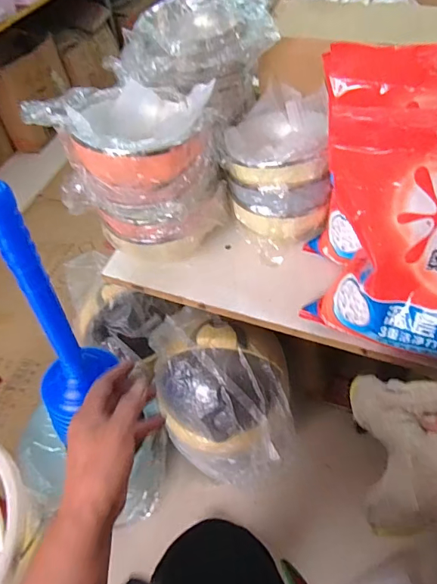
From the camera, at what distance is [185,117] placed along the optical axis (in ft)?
1.56

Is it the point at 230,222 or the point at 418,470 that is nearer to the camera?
the point at 418,470

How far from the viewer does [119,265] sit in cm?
65.4

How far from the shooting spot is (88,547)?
0.33 m

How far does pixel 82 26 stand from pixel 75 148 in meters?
1.59

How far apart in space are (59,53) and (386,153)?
5.465 feet

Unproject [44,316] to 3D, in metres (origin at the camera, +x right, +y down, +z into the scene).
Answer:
(-0.190, 0.026, 0.468)

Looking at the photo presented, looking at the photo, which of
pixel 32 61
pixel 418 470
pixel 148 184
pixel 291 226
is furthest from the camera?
pixel 32 61

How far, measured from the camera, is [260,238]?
0.64 m

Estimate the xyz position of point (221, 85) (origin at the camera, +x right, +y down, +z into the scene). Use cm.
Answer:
(0.4, -28.2, 58.8)

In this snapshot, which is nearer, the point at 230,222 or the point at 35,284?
the point at 35,284

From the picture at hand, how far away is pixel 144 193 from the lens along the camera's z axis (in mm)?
497

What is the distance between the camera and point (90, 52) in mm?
1802

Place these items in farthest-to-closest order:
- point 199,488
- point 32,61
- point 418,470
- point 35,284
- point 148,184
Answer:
point 32,61, point 199,488, point 148,184, point 35,284, point 418,470

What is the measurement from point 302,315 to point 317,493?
18.21 inches

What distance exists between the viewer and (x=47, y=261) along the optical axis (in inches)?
49.79

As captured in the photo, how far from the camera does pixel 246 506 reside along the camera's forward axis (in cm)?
85.5

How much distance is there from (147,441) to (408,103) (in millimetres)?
629

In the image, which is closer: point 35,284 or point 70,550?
point 70,550

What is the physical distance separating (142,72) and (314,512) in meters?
0.82

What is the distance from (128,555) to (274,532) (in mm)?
287

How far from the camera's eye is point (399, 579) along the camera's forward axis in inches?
29.78

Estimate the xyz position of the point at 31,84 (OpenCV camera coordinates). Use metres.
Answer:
(-0.654, -0.725, 1.505)
